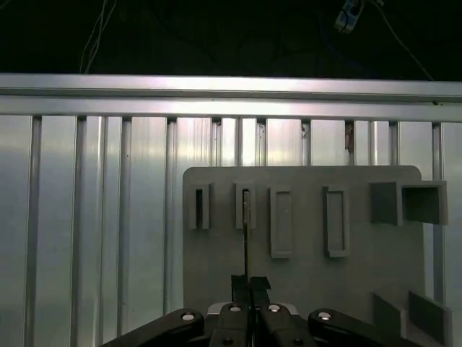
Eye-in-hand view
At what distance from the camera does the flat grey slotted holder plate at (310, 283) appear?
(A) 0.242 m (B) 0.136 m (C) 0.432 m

(A) 0.242 m

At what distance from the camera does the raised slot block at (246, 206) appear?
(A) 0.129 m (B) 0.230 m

(B) 0.230 m

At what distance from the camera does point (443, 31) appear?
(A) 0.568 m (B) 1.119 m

(B) 1.119 m

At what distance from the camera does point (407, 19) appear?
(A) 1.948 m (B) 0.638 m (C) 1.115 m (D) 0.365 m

(C) 1.115 m

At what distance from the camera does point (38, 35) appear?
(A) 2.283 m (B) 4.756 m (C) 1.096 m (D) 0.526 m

(C) 1.096 m

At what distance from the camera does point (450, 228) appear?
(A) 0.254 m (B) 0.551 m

(A) 0.254 m

